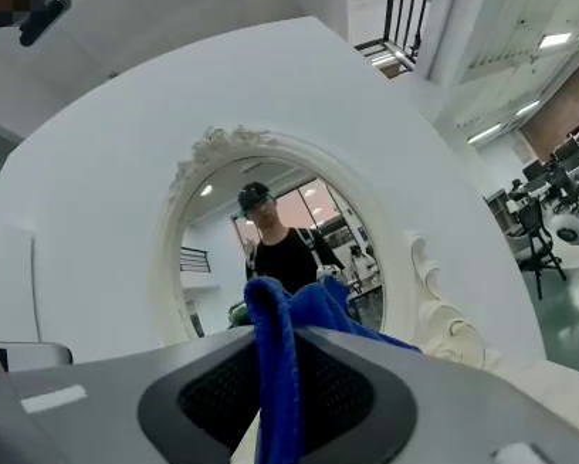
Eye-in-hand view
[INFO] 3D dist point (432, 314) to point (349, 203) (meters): 0.259
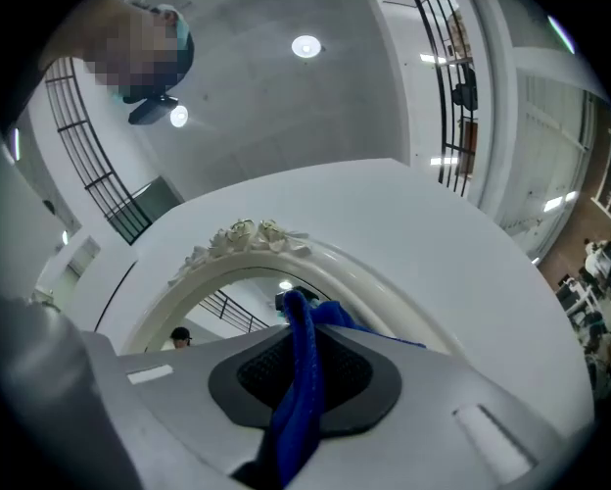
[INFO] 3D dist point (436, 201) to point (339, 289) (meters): 0.314
